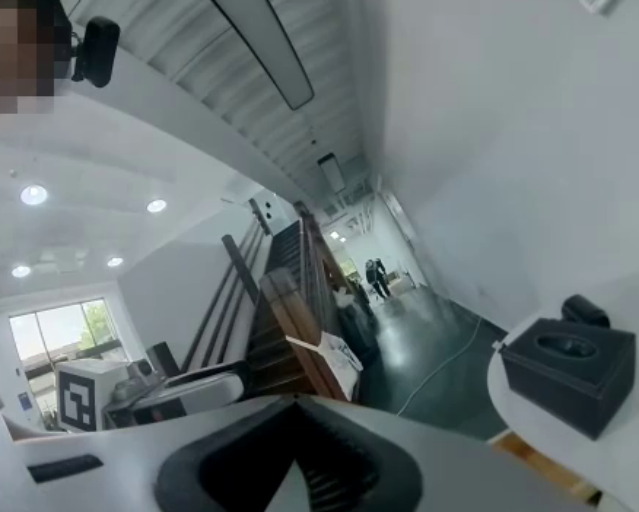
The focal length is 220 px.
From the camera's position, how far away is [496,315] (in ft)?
4.973

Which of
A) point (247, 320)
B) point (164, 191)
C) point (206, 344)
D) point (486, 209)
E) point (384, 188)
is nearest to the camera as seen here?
point (486, 209)

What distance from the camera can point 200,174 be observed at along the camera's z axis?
5.207m

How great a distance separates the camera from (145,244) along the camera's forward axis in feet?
18.717

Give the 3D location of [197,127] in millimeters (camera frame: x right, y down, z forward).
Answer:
(-812, -916, 1311)

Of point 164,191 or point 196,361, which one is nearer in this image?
point 196,361

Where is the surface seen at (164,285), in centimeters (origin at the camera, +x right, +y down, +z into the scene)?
(-169.4, 28.0, 205.2)

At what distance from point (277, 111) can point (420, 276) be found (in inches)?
151.25

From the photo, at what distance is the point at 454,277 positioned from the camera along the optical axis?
227.8 cm

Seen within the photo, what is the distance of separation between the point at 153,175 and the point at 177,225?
76.08 inches

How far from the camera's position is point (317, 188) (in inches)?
151.73

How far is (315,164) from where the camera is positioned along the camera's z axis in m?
3.041

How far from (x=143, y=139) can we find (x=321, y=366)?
16.276 feet

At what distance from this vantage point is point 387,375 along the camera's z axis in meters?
1.938

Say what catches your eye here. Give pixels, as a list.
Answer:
- drawer (541, 464)

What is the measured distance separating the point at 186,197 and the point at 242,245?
3.168 m

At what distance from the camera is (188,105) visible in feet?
3.908

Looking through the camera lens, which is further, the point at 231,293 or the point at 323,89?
the point at 231,293
